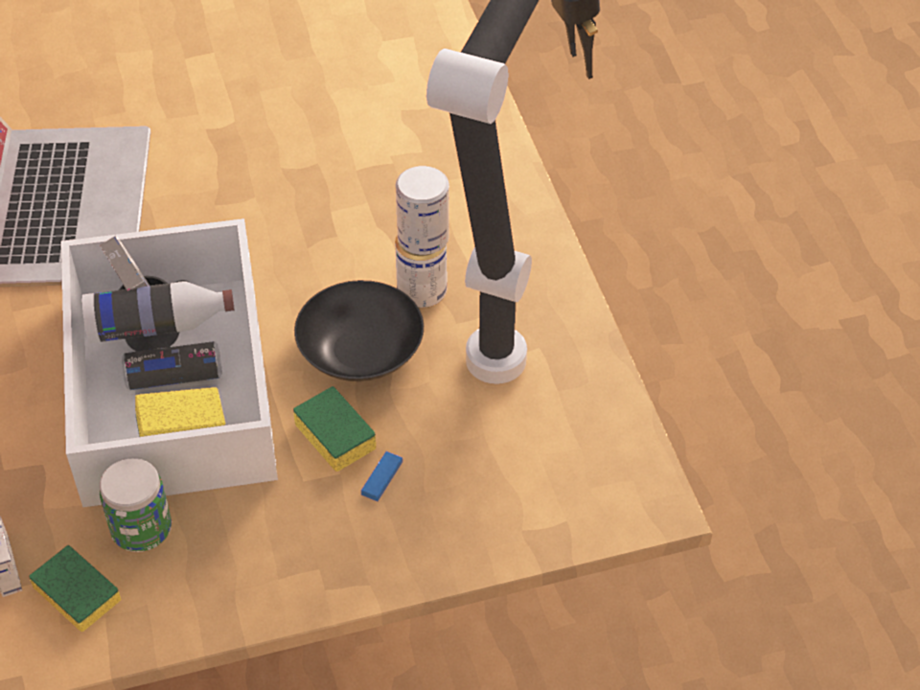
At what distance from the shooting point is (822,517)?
3.03 metres

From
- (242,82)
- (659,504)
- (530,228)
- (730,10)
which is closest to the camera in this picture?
(659,504)

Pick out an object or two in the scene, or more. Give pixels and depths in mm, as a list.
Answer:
- can (172, 365): 2247 mm
- jar (135, 505): 2030 mm

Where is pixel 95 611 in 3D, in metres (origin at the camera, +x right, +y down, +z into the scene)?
(-0.457, 0.334, 2.028)

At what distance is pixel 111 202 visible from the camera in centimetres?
250.6

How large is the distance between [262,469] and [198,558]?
14.6 cm

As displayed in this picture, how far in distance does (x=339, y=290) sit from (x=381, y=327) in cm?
8.1

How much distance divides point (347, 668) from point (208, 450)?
2.761 ft

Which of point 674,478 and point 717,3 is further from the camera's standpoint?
point 717,3

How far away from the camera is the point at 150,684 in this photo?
280.2 cm

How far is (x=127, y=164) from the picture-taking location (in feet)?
8.40

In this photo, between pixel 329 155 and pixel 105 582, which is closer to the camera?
pixel 105 582

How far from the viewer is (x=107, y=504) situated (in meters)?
2.04

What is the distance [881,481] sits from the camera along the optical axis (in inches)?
121.26

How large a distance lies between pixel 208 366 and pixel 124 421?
0.14m

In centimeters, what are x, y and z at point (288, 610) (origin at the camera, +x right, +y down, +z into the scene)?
(-21.7, 33.7, 205.2)

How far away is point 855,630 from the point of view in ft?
9.42

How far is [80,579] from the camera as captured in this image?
80.72 inches
